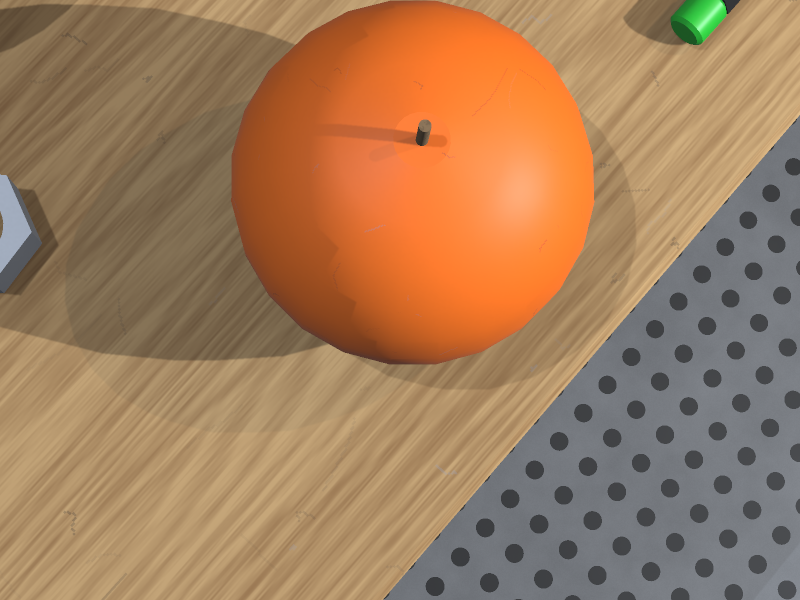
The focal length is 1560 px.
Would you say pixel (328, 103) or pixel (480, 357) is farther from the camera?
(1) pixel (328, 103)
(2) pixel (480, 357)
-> (2)
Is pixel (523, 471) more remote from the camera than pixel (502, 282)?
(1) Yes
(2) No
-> (1)
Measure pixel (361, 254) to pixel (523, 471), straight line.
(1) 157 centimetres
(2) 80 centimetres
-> (2)
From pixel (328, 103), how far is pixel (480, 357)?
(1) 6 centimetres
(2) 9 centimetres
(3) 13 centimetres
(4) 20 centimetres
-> (2)
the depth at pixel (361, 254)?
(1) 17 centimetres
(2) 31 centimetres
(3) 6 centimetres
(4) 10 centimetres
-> (2)
